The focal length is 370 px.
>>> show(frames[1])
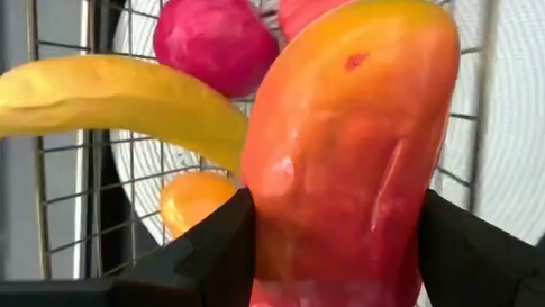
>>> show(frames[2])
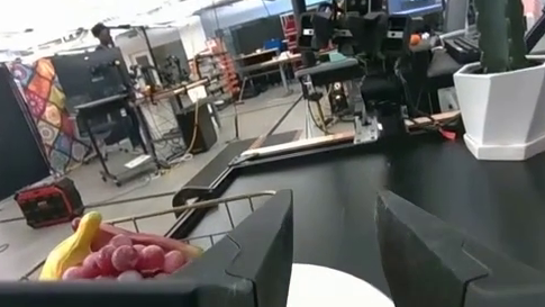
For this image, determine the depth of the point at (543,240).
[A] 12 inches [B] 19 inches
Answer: [A]
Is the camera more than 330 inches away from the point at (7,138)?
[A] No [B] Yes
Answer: [A]
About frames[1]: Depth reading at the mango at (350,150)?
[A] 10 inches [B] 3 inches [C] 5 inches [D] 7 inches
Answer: [B]
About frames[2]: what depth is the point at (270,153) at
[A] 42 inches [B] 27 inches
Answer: [B]
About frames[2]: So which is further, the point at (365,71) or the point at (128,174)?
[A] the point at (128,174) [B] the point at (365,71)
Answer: [A]
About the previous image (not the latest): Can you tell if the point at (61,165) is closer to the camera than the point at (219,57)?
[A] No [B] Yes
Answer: [A]
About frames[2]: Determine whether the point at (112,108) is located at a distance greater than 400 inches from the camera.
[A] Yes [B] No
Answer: [B]
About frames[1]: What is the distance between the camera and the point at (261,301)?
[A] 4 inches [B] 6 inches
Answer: [A]
